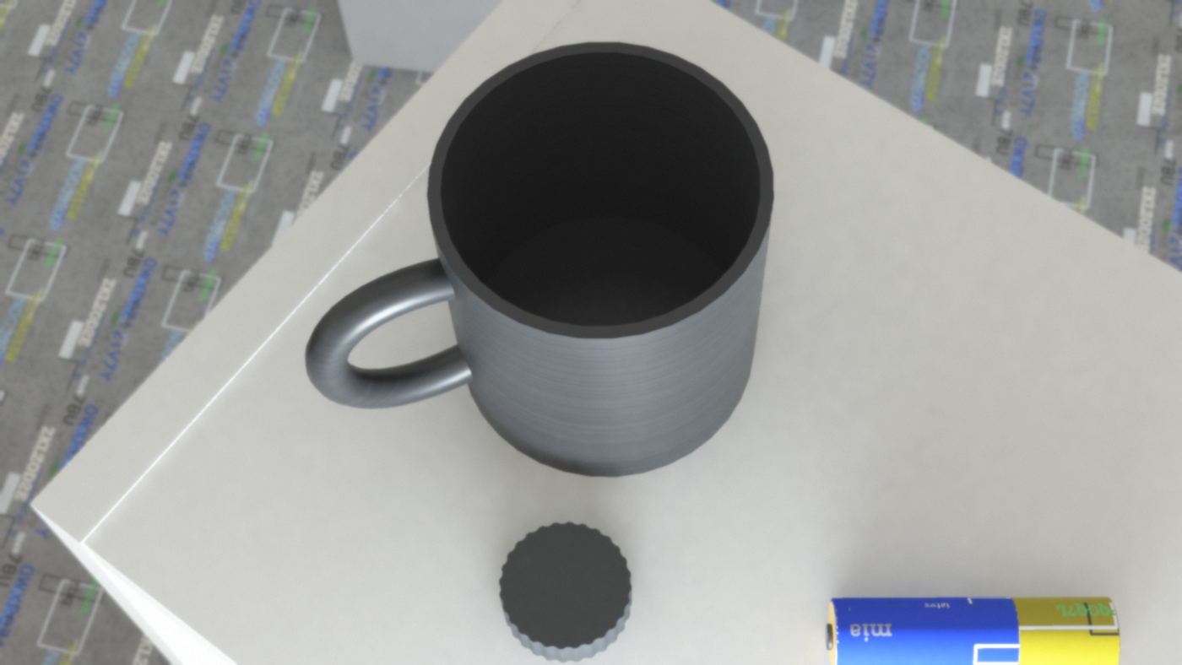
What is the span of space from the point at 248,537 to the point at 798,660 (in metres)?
0.14

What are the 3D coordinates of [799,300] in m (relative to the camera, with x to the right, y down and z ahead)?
(0.055, -0.009, 0.458)

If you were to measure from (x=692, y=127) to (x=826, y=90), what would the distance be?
0.283 feet

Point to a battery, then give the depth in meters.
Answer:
[973,630], 0.398 meters

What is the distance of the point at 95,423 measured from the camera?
1991 millimetres

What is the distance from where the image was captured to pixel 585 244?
1.518 ft

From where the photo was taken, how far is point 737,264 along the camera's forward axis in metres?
0.37

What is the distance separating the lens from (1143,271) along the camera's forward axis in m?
0.46

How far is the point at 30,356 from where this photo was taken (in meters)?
2.03

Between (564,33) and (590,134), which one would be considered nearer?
(590,134)

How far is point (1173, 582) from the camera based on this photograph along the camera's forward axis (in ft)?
1.38

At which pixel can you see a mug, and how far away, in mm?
(582, 240), 463 mm

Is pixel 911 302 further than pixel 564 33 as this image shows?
No

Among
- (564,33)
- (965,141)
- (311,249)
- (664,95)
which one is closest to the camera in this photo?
(664,95)

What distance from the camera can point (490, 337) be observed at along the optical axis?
15.23 inches

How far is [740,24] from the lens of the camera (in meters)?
0.50

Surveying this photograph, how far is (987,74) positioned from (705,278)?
180.2 cm

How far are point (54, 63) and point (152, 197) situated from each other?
0.821 ft

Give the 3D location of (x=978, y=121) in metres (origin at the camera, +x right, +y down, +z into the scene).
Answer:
(0.478, -0.260, 2.139)
